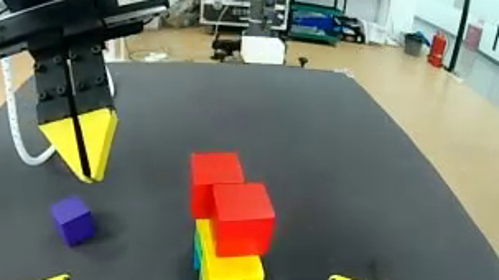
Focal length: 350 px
How wide is the red cube at 244,216 where the fingers would close on it, in centimeters? Digits only. Answer: 3.3
Which is the closer of the two, the purple cube at 73,216 or the yellow cube at 233,279? Answer: yellow cube
Measure the straight-line distance from the purple cube at 73,216 to the yellow cube at 233,279. Measure in centimeters. Digits only. Answer: 17.3
At what distance from the camera does the red cube at 244,216 appear, in centimeters? Digits only. Answer: 17.9
